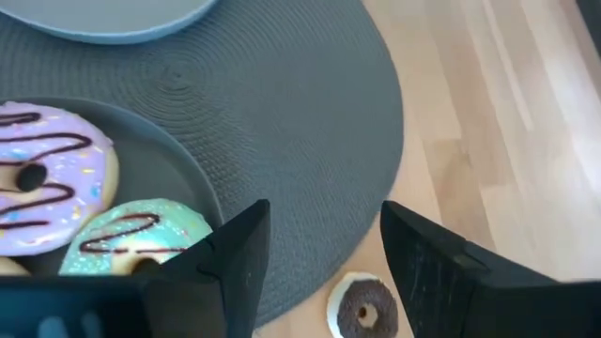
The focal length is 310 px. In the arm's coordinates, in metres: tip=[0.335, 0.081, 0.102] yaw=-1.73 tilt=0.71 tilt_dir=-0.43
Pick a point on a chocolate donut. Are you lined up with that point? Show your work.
Chocolate donut: pixel (362, 303)
Going straight down, the gripper lands at: (279, 245)
Offset right in the picture ≈ 0.052 m
Offset up in the picture ≈ -0.036 m
Picture right, in the arm's axes = (cos(yaw), sin(yaw)) = (cos(-1.73), sin(-1.73)) = (-0.159, -0.987)
Picture up, in the arm's axes = (-sin(yaw), cos(yaw)) = (0.987, -0.159)
Move = offset right × picture right + offset up × picture up = 0.052 × (-0.159, -0.987) + (-0.036) × (0.987, -0.159) = (-0.044, -0.046) m
New position = tip + move = (0.335, 0.081) + (-0.044, -0.046) = (0.291, 0.035) m
Length of the move = √((-0.044)² + (-0.046)²) = 0.064 m
Lined up (within 0.02 m)? 0.064 ≥ 0.02, so no
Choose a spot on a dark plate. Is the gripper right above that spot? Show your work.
Dark plate: pixel (161, 173)
Going straight down, the gripper lands at: (279, 245)
Offset right in the picture ≈ -0.080 m
Offset up in the picture ≈ 0.042 m
Picture right, in the arm's axes = (cos(yaw), sin(yaw)) = (cos(-1.73), sin(-1.73)) = (-0.159, -0.987)
Picture up, in the arm's axes = (-sin(yaw), cos(yaw)) = (0.987, -0.159)
Move = offset right × picture right + offset up × picture up = -0.080 × (-0.159, -0.987) + 0.042 × (0.987, -0.159) = (0.054, 0.072) m
New position = tip + move = (0.335, 0.081) + (0.054, 0.072) = (0.389, 0.153) m
Length of the move = √(0.054² + 0.072²) = 0.090 m
Lined up (within 0.02 m)? 0.090 ≥ 0.02, so no
